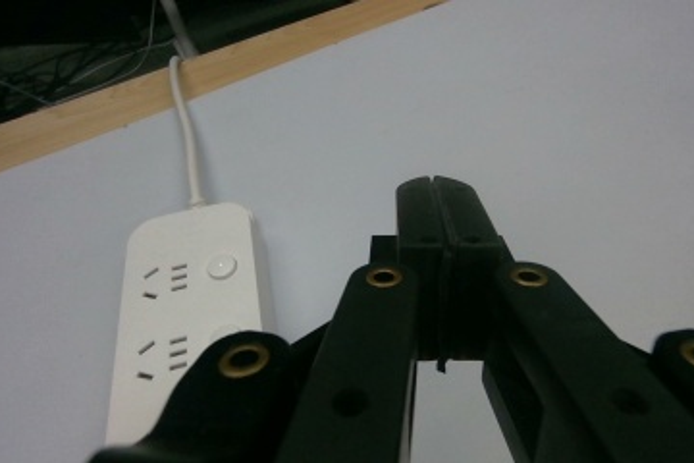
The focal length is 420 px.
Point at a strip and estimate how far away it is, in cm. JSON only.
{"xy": [189, 309], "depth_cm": 20.6}
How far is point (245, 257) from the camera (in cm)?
22.6
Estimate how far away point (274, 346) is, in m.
0.064
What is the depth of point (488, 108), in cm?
35.0
